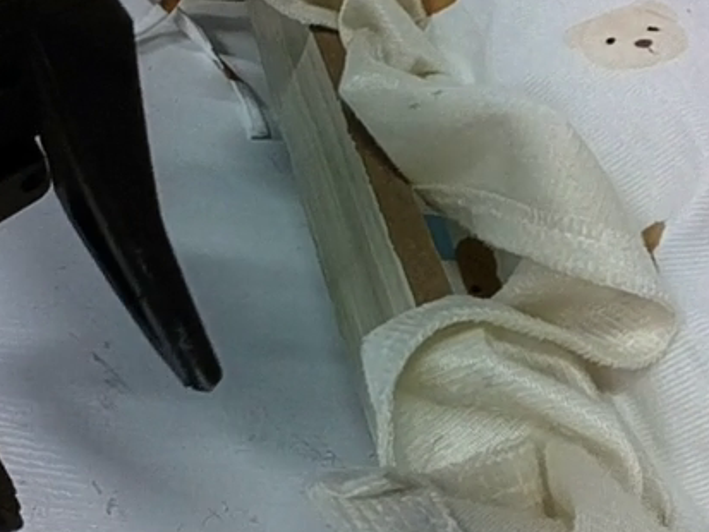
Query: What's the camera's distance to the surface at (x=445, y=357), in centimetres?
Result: 11.6 cm.
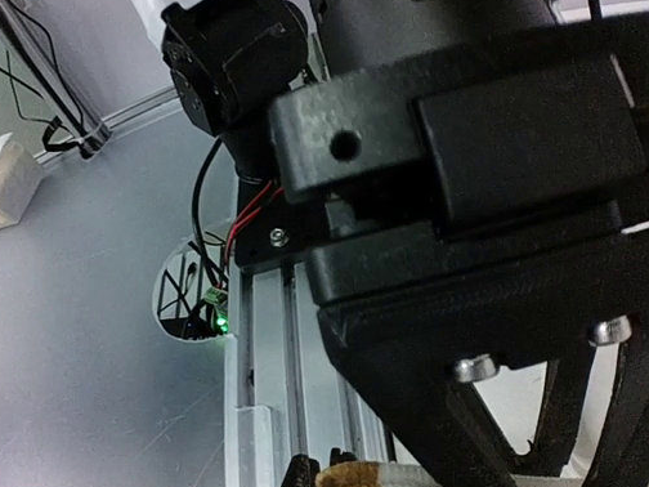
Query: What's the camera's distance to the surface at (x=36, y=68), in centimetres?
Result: 40.3 cm.
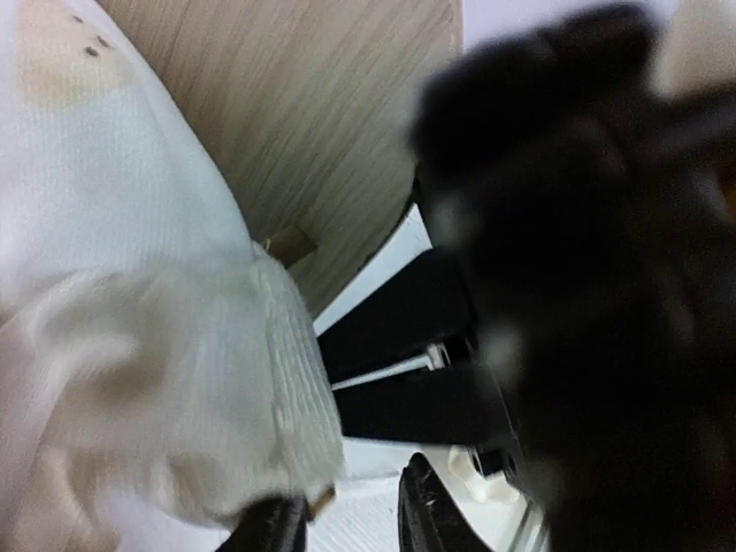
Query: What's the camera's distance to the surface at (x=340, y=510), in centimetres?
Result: 20.2 cm.
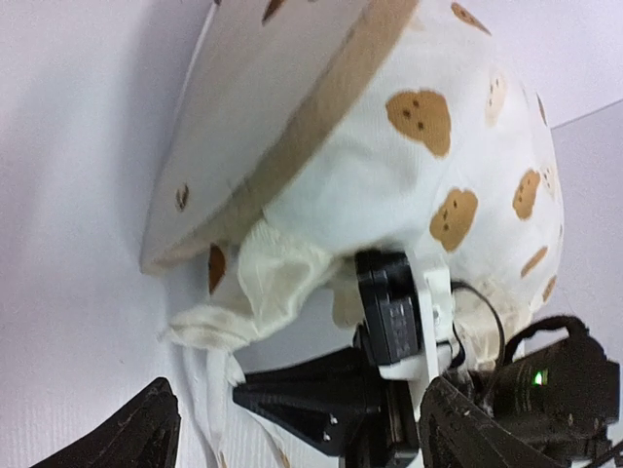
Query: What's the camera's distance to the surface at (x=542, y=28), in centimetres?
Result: 46.8 cm.
